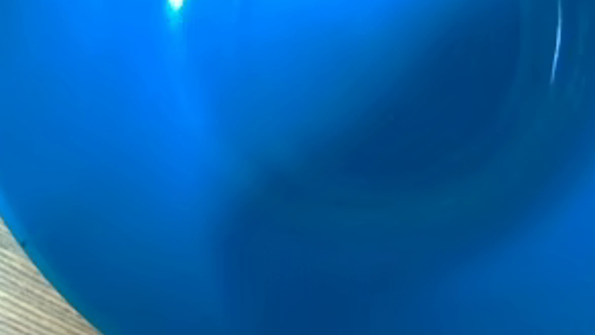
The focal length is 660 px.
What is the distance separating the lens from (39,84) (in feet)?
0.303

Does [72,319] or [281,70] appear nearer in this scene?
[281,70]

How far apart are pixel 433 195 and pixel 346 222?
0.049 feet

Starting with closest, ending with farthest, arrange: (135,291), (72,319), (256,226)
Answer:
(135,291)
(256,226)
(72,319)

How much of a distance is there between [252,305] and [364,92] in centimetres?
4.1

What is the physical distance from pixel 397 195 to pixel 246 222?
0.082 ft

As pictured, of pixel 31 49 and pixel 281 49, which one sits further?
pixel 281 49

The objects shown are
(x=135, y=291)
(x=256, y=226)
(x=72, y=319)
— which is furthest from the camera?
(x=72, y=319)

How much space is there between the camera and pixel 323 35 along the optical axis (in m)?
0.113

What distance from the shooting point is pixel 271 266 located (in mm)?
102

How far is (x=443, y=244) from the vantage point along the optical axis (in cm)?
10.0

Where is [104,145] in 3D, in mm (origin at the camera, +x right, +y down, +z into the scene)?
(-28, -3, 98)

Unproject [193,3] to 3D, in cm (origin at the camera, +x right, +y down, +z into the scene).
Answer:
(-1.7, -2.7, 11.4)

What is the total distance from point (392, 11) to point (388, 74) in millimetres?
10

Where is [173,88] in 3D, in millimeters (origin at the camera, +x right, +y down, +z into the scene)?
(-20, -13, 111)

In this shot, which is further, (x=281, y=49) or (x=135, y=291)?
(x=281, y=49)

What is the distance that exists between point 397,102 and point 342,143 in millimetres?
11

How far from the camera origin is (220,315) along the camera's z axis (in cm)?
9.0

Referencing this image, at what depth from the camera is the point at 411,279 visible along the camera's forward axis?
0.321 ft

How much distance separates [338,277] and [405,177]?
0.81 inches

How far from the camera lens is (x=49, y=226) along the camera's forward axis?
0.273 feet

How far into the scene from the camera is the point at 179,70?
112mm

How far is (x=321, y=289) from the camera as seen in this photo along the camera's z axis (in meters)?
0.099
